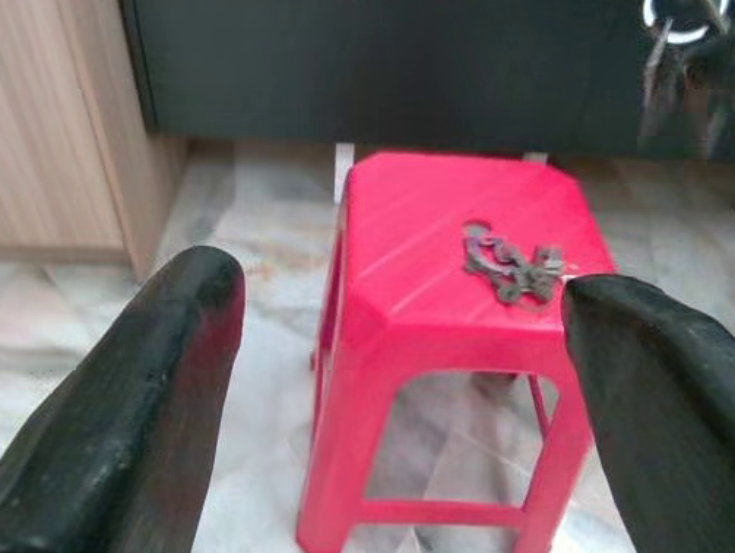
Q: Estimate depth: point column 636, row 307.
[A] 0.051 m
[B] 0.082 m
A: B
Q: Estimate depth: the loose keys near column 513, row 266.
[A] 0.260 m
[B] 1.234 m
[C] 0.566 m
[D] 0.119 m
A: C
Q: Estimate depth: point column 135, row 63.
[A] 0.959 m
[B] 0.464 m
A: A
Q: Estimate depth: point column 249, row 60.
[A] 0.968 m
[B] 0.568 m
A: A
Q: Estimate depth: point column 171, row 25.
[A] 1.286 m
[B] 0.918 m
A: B
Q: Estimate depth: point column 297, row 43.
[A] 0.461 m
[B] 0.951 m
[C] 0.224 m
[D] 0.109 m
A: B
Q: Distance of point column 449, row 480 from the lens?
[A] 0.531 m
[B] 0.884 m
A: B
